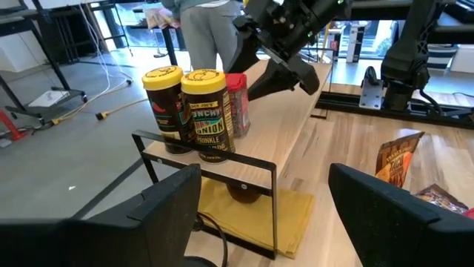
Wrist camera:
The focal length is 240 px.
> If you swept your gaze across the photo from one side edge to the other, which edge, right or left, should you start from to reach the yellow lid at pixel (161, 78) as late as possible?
right
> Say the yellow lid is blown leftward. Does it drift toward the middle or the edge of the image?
the edge
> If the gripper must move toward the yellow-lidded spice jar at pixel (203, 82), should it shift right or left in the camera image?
left
